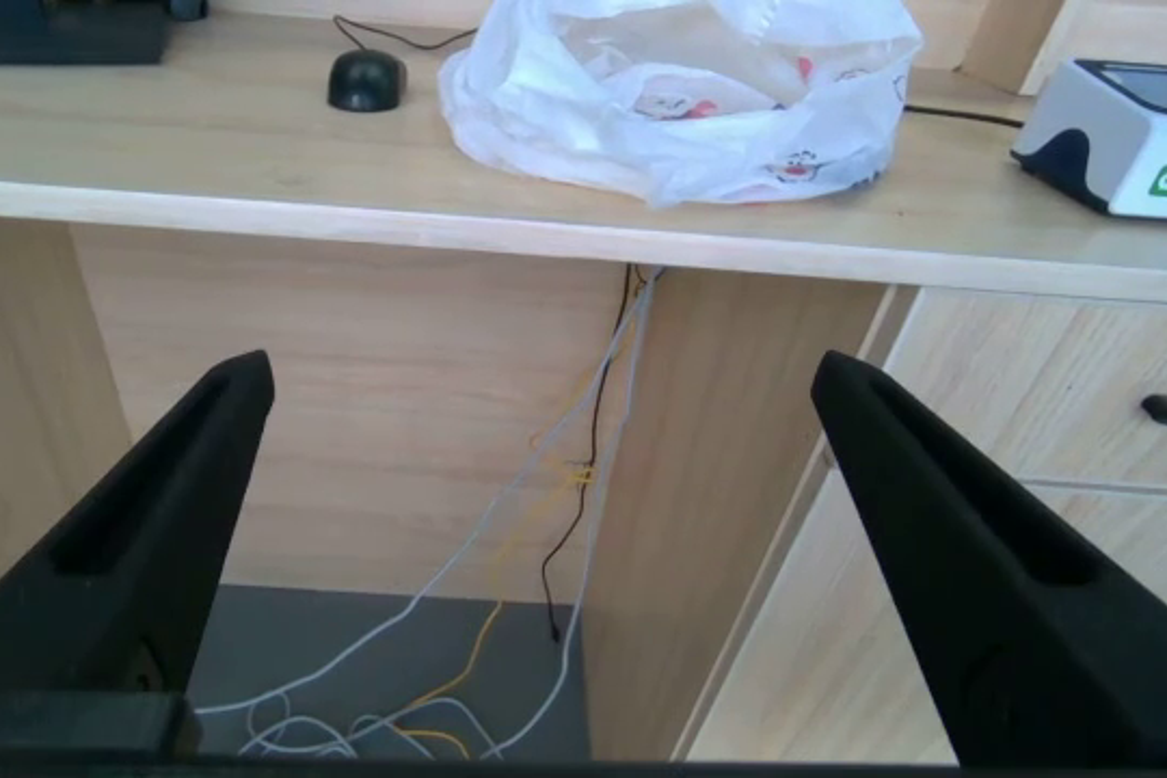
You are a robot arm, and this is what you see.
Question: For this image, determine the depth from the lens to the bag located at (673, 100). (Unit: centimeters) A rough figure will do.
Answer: 50 centimetres.

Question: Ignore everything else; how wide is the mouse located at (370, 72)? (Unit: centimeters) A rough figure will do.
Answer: 5 centimetres.

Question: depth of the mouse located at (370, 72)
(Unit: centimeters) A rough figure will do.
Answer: 50 centimetres.

